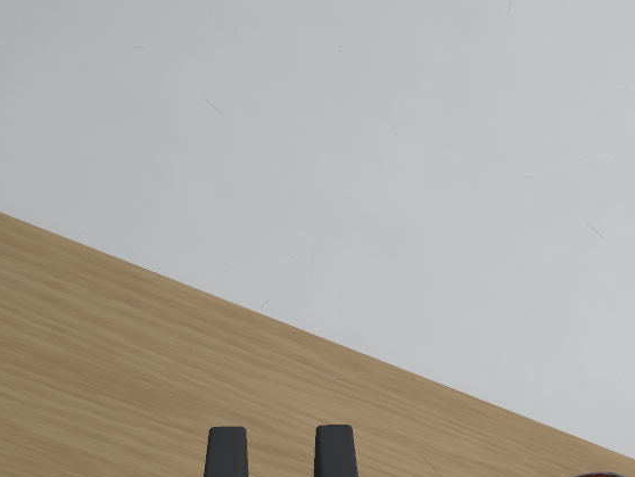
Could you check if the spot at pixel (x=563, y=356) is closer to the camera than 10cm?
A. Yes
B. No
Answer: B
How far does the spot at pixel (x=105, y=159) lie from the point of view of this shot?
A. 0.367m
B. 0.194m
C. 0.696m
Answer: B
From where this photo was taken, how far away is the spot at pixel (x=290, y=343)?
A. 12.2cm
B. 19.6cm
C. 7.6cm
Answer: B
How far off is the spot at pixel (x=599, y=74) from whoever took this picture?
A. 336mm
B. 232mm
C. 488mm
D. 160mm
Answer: B
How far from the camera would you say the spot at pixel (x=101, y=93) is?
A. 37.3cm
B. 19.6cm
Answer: B
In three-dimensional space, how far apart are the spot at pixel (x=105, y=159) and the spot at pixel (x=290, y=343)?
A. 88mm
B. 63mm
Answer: A
